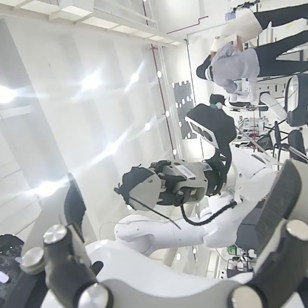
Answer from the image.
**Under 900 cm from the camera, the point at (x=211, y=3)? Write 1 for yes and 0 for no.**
1

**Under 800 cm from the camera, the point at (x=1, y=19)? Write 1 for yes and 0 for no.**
1

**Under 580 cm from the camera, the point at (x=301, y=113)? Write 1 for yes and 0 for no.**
1

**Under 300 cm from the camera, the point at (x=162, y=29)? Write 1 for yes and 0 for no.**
0

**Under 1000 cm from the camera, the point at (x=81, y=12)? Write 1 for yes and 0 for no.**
1

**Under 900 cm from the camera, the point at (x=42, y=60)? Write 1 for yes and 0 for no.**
1

